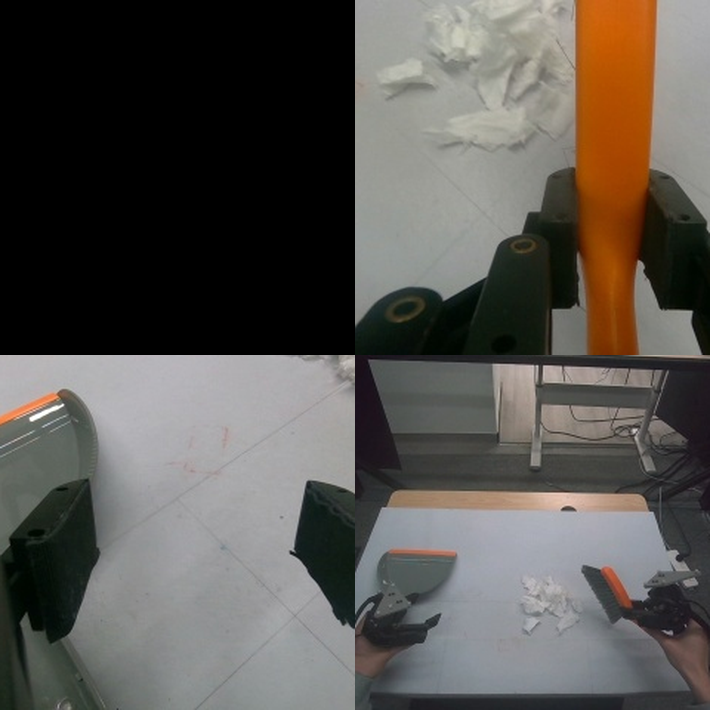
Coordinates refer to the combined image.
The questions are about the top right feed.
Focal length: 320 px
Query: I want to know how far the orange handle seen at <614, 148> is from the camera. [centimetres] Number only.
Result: 8.6
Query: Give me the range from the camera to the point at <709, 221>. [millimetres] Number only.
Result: 163
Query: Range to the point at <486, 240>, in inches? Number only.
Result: 7.5
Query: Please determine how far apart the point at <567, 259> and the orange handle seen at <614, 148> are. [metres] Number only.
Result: 0.032
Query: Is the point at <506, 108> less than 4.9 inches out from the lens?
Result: nope
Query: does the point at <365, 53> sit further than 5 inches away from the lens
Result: yep
